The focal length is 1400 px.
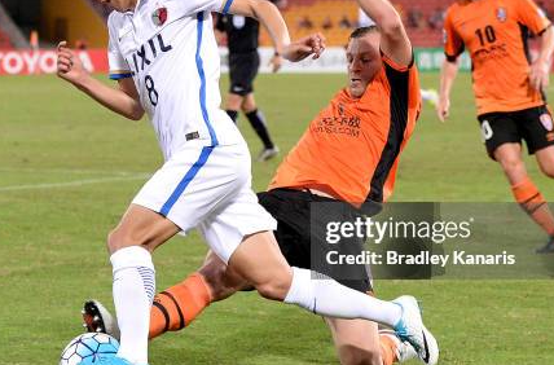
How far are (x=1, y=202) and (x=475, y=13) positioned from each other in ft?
16.5

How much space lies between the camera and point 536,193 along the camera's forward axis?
10.5m

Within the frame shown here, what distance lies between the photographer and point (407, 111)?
6940 mm

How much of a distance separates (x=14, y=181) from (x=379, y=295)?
7373mm

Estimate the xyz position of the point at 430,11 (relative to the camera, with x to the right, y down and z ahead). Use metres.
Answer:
(6.23, -6.97, 56.77)

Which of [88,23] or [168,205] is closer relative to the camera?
[168,205]

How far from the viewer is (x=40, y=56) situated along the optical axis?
164ft

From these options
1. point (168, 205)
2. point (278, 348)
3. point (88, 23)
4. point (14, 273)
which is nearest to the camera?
point (168, 205)

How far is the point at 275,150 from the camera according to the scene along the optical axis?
17.9 m

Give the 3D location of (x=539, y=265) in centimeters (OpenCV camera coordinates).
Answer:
(182, 58, 977)

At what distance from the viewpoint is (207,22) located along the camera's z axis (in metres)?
6.22

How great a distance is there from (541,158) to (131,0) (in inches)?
207

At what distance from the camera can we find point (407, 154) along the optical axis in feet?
60.3

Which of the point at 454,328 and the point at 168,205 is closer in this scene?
the point at 168,205

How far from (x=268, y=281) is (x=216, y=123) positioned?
0.71 meters

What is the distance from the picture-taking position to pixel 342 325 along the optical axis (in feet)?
21.3

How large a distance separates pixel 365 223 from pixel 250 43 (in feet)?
37.2

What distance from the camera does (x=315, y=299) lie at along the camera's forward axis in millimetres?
6109

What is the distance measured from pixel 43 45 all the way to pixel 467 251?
51037 mm

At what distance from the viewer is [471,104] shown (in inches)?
1178

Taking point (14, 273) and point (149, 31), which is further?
point (14, 273)

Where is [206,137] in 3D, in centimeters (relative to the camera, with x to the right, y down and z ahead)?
(-30, -19, 595)

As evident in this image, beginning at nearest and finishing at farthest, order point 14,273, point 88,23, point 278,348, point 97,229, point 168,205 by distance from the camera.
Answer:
point 168,205
point 278,348
point 14,273
point 97,229
point 88,23
